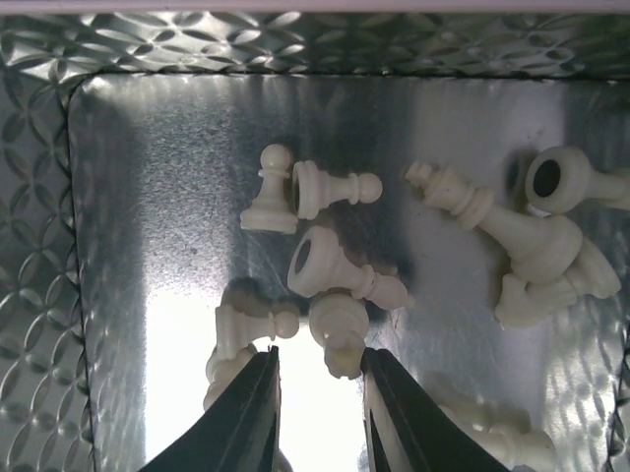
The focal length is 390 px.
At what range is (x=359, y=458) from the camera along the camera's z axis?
0.421 feet

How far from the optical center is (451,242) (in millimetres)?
115

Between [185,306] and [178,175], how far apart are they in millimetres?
40

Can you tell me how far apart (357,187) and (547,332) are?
0.248 ft

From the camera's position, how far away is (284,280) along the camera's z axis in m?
0.118

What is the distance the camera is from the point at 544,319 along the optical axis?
0.118 m

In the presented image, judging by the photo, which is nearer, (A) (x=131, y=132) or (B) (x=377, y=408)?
(B) (x=377, y=408)

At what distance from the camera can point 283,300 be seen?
119mm

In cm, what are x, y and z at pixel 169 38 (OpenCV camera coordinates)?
(-3.0, -4.2, 8.0)

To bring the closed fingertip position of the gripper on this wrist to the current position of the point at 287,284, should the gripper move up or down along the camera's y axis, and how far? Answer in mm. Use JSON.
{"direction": "up", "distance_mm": 19}

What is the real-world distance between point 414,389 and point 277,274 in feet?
0.194

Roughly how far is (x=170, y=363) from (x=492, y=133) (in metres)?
0.121

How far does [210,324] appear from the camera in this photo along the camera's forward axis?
0.398 feet

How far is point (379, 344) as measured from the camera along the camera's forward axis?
12.1 centimetres

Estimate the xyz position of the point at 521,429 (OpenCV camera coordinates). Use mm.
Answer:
(67, 62, 122)

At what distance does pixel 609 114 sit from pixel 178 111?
0.403 ft

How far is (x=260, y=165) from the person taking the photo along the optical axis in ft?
0.369

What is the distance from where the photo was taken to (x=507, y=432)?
11.9 centimetres

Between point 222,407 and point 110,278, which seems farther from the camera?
point 110,278

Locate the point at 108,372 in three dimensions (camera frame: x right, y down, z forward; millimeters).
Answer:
(-66, 44, 124)

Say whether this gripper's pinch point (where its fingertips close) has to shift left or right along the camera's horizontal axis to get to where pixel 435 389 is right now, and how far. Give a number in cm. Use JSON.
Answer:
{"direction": "right", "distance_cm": 3.7}

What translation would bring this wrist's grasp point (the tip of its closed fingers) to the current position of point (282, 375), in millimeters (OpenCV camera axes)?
(-12, 11, 28)

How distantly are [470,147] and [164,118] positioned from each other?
3.48 inches

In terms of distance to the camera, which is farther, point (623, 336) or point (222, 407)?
point (623, 336)

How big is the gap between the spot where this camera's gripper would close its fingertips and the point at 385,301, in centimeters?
3.2
